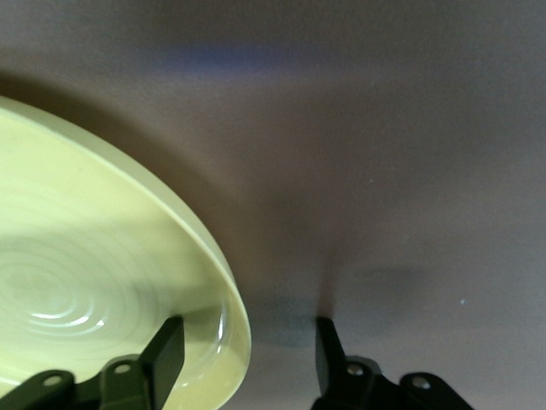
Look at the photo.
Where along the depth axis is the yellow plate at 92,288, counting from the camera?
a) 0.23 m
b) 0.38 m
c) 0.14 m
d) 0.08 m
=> c
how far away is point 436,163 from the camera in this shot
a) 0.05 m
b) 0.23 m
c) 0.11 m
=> c
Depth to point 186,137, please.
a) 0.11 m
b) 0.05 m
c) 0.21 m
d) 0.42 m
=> a
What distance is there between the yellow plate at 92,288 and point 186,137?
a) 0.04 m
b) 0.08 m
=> b
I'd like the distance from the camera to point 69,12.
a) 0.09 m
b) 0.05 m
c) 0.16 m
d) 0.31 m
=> a
